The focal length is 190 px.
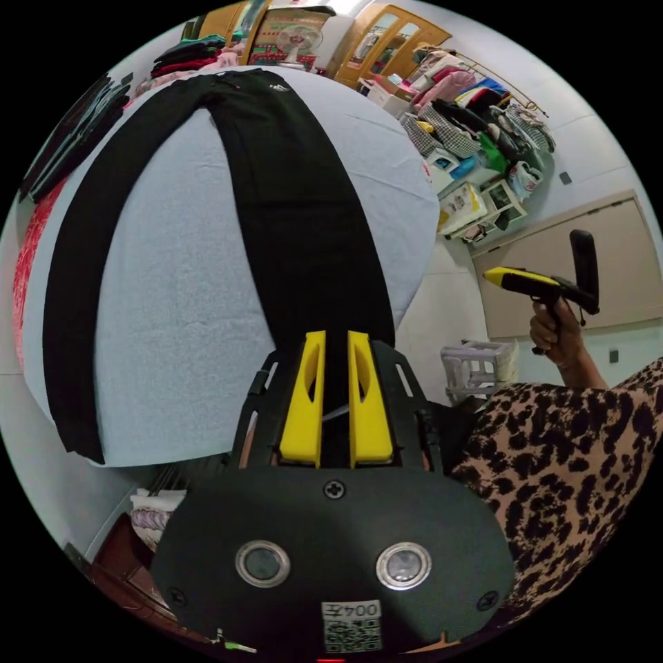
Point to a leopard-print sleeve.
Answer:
(573,448)

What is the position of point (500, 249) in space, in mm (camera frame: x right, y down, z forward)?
(1498, -801, 1270)

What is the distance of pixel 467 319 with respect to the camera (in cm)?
144.3

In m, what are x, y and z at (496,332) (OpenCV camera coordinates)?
(1.588, -0.061, 1.521)

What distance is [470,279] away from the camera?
4.940 ft

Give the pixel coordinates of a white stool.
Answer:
[480, 363]

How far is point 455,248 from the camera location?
1.430m

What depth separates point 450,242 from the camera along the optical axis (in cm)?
140.6

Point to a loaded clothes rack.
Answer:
[476, 103]

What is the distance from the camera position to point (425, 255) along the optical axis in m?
0.316

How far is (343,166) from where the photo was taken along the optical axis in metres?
0.259

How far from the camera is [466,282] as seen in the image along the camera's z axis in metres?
1.468

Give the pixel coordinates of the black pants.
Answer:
(296, 207)

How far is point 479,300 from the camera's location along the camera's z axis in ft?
5.123
